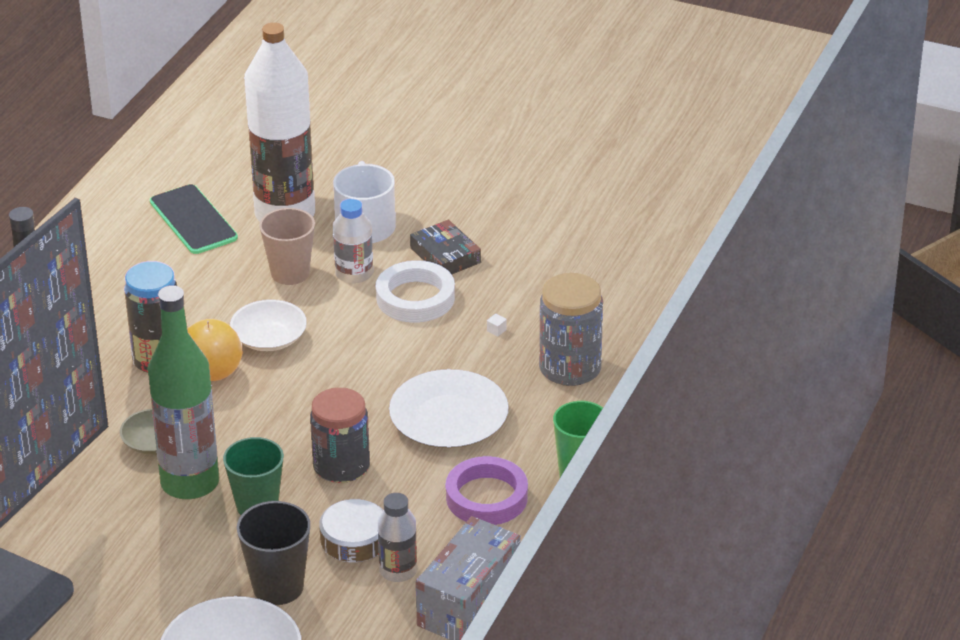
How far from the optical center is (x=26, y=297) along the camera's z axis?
3023mm

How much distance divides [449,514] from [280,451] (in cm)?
22.7

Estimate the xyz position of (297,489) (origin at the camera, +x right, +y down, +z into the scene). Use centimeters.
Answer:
(-23.2, 21.6, 332.1)

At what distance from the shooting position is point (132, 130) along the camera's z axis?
395.8 cm

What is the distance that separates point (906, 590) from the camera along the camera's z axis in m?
4.165

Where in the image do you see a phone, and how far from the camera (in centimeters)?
(193, 219), 376.4 centimeters

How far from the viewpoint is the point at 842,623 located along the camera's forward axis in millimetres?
4108

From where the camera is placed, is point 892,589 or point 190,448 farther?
point 892,589

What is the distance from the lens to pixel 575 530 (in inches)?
114.78

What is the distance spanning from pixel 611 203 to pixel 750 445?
1.375 feet

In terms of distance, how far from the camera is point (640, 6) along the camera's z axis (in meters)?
4.227

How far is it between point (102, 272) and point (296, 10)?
73.5 centimetres

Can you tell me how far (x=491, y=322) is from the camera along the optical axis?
3.556 metres

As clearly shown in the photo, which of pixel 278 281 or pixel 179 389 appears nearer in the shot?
pixel 179 389

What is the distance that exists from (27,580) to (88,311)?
0.338 metres

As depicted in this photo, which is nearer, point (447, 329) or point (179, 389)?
point (179, 389)

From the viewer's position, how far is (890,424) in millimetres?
4482

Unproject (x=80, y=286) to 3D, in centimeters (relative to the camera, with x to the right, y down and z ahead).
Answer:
(-47.7, -4.0, 311.6)

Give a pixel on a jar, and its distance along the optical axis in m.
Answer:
(571, 329), 3.411 m
